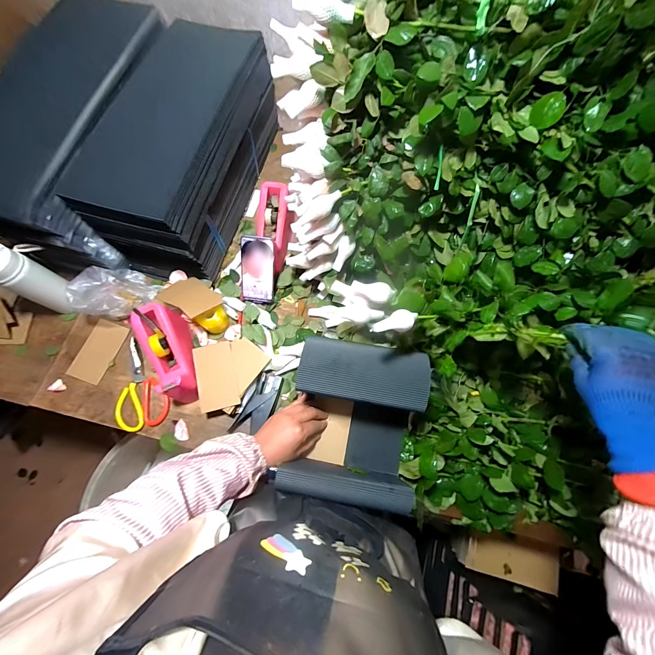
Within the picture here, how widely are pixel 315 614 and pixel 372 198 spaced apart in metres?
0.550

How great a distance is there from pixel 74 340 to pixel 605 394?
951 mm

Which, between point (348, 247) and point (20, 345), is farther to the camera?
point (20, 345)

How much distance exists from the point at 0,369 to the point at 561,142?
1.170 meters

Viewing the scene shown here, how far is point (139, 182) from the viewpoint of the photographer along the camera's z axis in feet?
2.272

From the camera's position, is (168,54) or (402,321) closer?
(402,321)

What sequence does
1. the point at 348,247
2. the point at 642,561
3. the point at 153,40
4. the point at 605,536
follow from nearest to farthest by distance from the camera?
the point at 642,561
the point at 605,536
the point at 348,247
the point at 153,40

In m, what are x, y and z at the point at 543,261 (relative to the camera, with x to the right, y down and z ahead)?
(0.403, -0.123, 0.547)

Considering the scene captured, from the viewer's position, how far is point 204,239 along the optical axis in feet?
2.074

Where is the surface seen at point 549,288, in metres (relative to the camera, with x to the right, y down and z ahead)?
(0.398, -0.070, 0.524)

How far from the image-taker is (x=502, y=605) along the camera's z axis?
0.789 metres

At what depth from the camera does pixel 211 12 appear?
68.1 cm

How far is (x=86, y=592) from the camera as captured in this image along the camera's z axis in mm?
230

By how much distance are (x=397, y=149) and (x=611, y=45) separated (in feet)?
1.016

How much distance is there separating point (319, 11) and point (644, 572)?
734 millimetres

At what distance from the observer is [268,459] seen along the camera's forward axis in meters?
0.478

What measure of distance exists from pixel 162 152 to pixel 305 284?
474mm

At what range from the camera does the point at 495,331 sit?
45.6cm

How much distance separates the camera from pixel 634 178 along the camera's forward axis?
0.460 meters

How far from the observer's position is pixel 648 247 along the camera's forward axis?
0.542 m

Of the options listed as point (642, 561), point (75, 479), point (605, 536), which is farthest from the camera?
point (75, 479)

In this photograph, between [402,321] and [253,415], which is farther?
[253,415]

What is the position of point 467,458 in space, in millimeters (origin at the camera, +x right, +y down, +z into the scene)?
(274, 256, 571)
